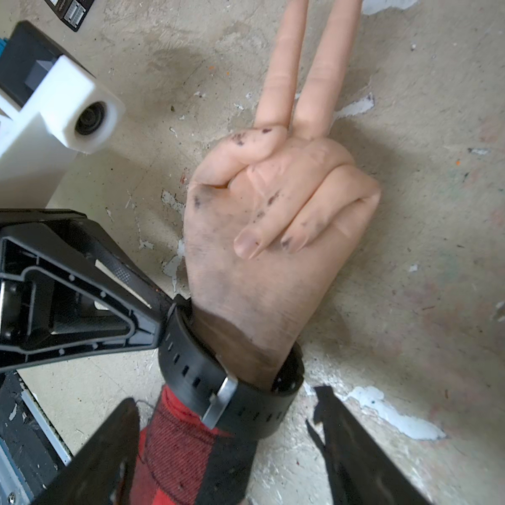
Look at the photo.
Prompt: the move, not forward, that aims the claw at the red-and-black plaid sleeve? Don't use digits.
Response: Left: one centimetre / down: four centimetres

Prompt: In this image, is the black watch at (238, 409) less than 0.8 centimetres from the tips of the fingers?
Response: No

